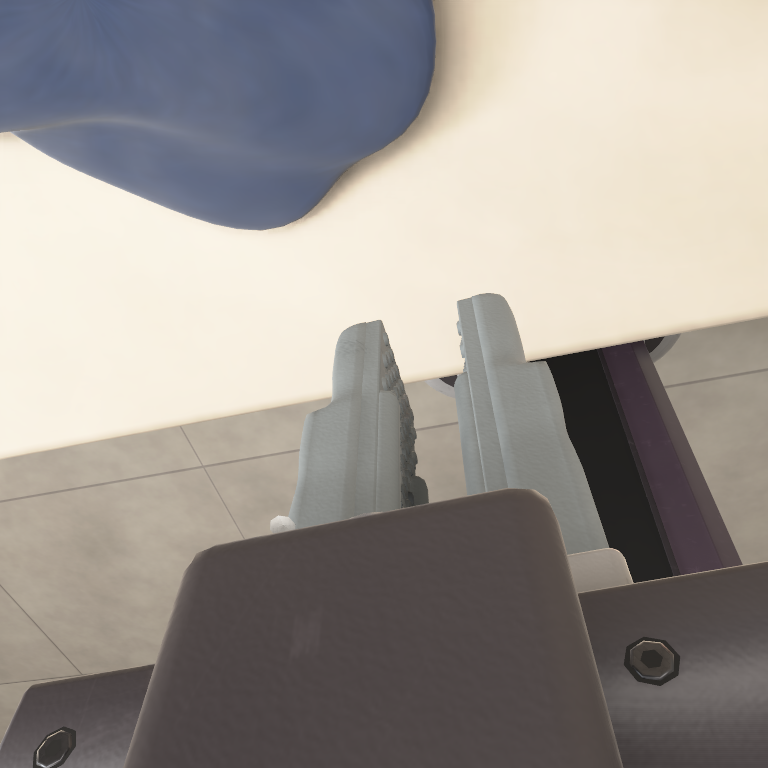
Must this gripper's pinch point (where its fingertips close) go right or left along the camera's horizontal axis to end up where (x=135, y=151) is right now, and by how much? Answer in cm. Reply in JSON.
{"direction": "left", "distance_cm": 13.0}

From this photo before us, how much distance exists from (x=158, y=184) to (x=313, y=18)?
117 mm

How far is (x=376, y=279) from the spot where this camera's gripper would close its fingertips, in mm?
230

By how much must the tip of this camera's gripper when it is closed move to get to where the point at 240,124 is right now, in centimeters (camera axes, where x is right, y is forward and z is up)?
(-7.5, 15.4, 11.0)

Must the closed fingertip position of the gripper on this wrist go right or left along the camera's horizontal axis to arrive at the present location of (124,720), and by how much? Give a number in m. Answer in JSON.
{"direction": "left", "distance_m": 0.038}

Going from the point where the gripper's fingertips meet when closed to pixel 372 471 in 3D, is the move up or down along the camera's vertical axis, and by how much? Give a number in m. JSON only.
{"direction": "down", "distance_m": 0.019}

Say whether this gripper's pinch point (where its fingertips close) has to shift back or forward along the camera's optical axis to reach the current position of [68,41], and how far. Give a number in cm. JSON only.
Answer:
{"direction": "forward", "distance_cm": 13.7}

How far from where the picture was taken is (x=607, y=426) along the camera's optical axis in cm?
78.5

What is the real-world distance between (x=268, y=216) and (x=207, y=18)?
9.5 cm

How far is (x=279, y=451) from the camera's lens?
1491mm

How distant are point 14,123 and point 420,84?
18.9 centimetres

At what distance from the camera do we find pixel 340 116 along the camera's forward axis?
12.01 inches

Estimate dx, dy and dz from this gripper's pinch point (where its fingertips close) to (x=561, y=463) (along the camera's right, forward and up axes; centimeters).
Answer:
(1.4, -5.8, -1.6)

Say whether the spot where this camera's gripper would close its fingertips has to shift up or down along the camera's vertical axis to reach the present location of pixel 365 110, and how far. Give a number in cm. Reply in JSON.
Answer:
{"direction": "up", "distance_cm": 11.3}

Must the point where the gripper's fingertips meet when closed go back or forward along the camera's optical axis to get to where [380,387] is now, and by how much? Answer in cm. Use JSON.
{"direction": "back", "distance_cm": 2.7}

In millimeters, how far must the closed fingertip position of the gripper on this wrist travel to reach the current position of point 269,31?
195

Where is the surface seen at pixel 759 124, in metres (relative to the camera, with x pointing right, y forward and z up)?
(0.173, 0.323, 0.119)

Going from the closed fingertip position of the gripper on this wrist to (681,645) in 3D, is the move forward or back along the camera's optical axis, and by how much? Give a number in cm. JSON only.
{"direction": "back", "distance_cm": 9.4}

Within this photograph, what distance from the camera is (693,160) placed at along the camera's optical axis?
334 mm

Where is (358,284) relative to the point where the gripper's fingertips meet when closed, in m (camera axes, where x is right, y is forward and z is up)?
(-0.025, 0.226, 0.049)
